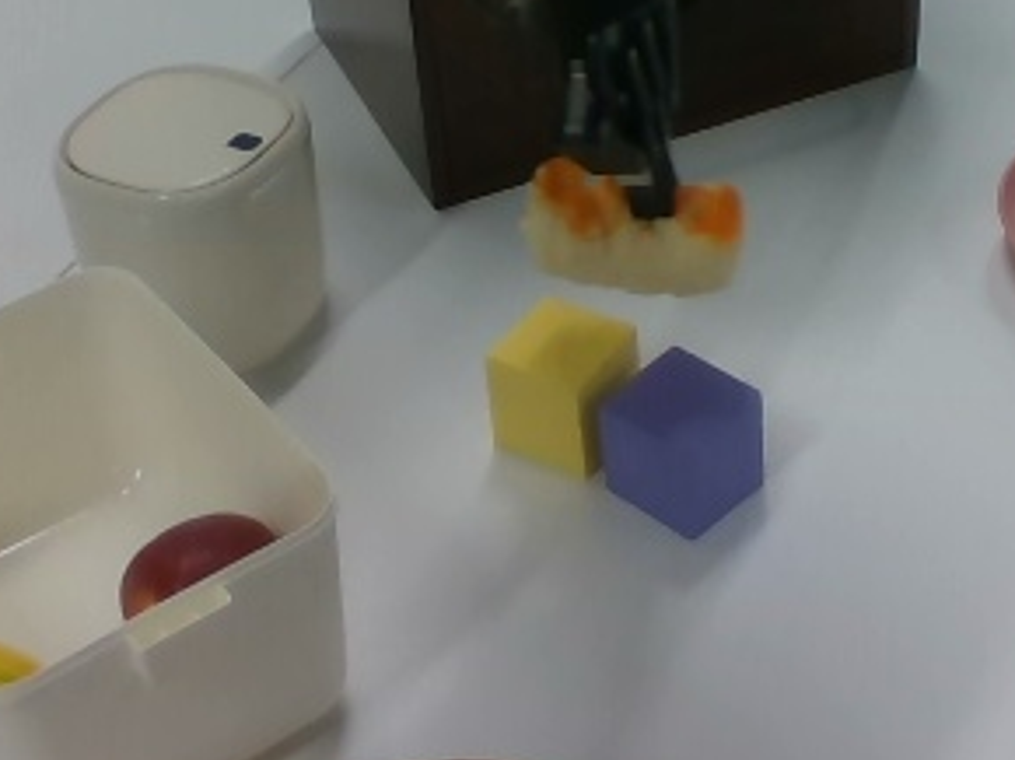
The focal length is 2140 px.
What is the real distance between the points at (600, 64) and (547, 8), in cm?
3.7
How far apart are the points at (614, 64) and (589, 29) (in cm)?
3.0
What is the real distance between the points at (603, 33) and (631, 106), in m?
0.050
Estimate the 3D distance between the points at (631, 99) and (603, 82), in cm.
3.2
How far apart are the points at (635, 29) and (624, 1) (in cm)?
5.2
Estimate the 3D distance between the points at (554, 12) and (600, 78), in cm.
3.9
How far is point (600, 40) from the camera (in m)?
0.998
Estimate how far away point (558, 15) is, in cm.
98.5
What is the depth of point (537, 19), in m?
0.995
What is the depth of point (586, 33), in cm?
98.7
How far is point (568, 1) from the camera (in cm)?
97.9
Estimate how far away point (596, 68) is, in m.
0.994
